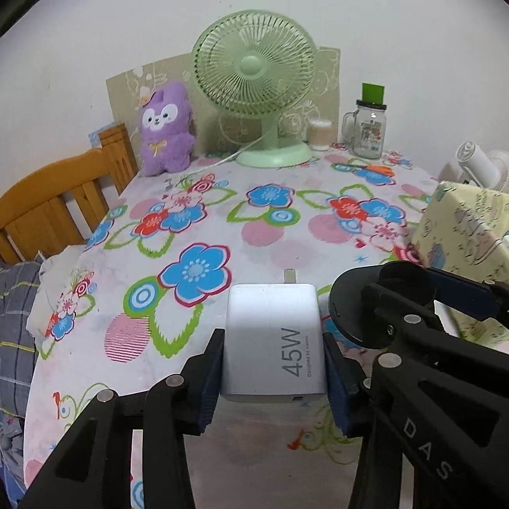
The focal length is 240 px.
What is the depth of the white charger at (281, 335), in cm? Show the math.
Real size ~ 4.3 cm
Edge pixels: (225, 335), (322, 335)
Apparent size = 322 - 225 = 97 px
Distance = focal length * real size / apparent size = 240 * 4.3 / 97 = 10.6 cm
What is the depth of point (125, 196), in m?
0.43
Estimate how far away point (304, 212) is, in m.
0.33
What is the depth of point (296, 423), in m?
0.15
